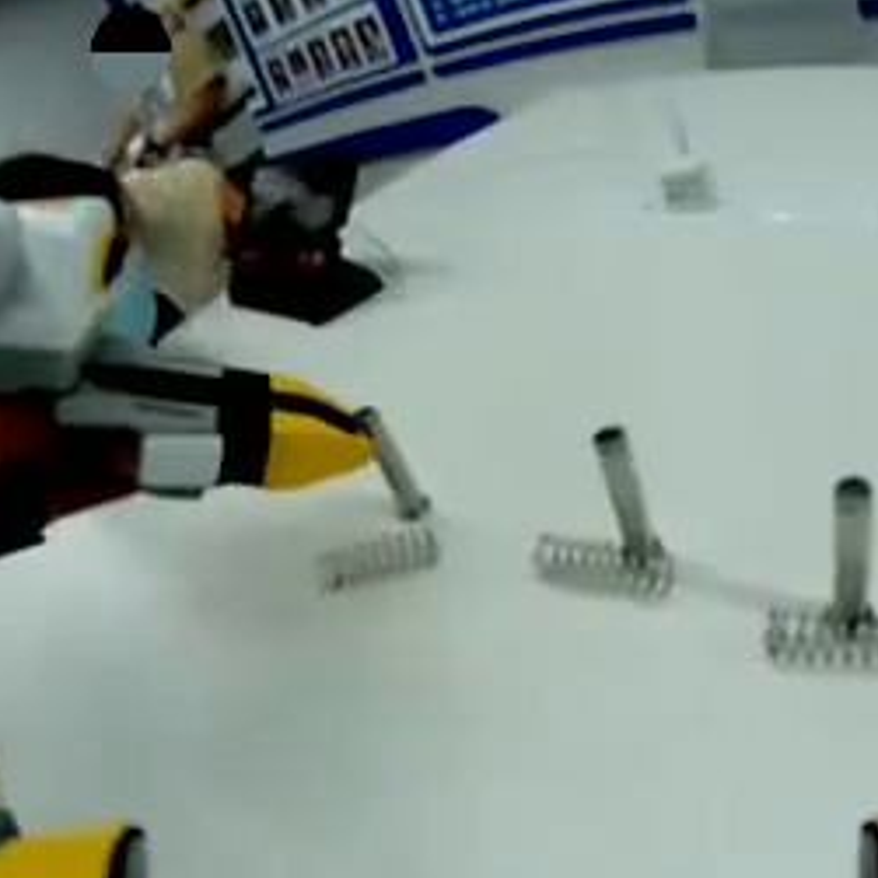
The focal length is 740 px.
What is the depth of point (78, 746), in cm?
28.5
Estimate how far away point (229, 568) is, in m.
0.35
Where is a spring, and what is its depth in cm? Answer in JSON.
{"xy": [404, 550], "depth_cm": 32.0}
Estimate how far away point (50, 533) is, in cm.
46.2
